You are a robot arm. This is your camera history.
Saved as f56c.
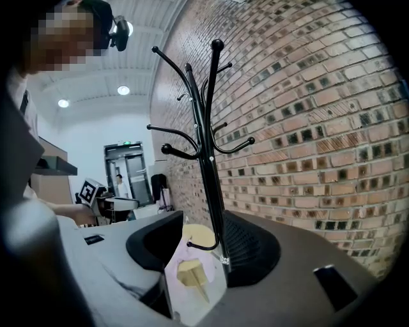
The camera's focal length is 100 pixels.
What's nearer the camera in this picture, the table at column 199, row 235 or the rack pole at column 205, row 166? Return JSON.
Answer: {"value": "rack pole"}
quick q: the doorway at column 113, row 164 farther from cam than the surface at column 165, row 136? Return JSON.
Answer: {"value": true}
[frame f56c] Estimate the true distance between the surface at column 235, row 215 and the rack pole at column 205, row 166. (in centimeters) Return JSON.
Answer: {"value_cm": 20.6}
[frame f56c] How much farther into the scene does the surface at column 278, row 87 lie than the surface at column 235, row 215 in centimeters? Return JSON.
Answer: {"value_cm": 26.1}
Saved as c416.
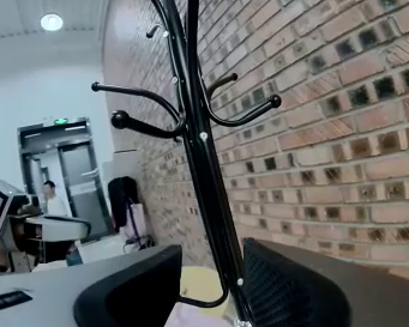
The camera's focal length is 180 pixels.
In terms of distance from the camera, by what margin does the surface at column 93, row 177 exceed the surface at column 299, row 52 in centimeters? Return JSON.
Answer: {"value_cm": 423.2}
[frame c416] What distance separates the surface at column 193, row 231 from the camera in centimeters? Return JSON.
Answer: {"value_cm": 150.8}
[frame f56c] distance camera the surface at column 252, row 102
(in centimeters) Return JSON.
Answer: {"value_cm": 49.7}
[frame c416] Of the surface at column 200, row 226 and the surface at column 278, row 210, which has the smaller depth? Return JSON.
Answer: {"value": "surface at column 278, row 210"}
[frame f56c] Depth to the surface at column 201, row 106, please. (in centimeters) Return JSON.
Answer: {"value_cm": 28.6}
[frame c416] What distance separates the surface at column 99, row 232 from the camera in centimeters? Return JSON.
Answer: {"value_cm": 469.8}
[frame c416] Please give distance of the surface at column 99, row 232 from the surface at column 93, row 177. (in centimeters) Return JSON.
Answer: {"value_cm": 161.5}
